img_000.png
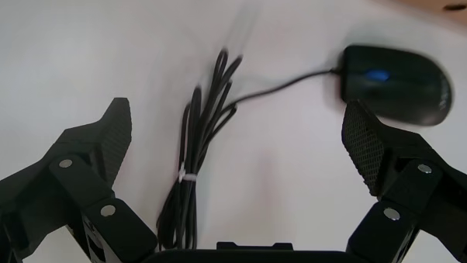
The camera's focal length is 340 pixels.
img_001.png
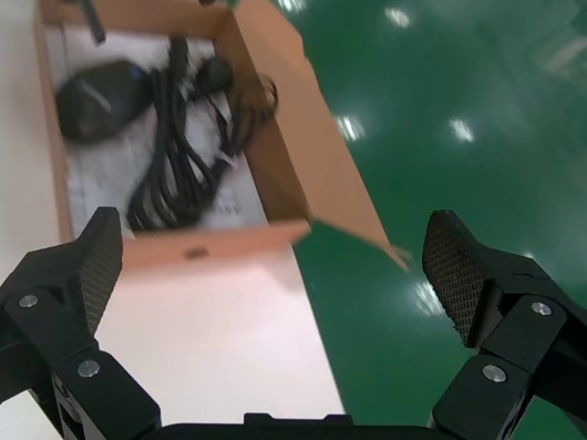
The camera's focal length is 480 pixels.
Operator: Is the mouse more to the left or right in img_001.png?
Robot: left
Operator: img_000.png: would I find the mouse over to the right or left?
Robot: right
